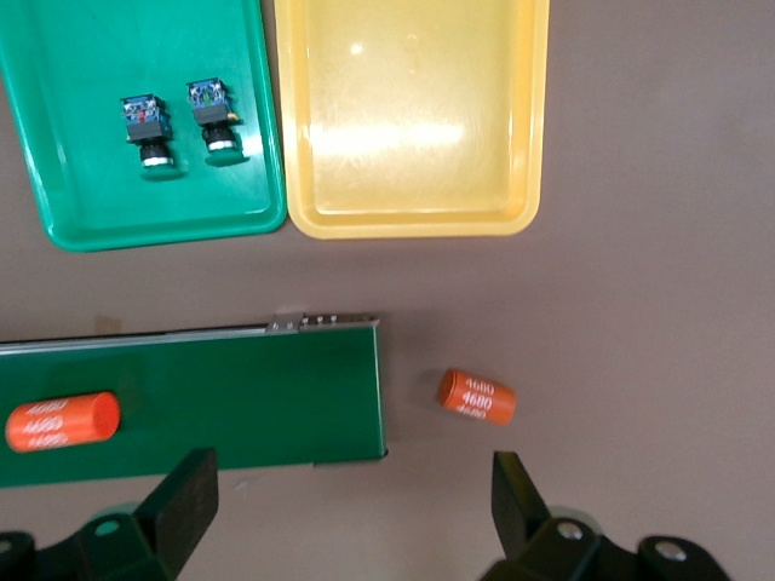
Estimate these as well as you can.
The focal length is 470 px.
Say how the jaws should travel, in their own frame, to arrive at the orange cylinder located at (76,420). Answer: 11.6 in to the left, 3.9 in down, 11.2 in forward
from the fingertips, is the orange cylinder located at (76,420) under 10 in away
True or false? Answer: false
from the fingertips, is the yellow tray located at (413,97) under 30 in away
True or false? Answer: true
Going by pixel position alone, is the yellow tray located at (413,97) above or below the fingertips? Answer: above
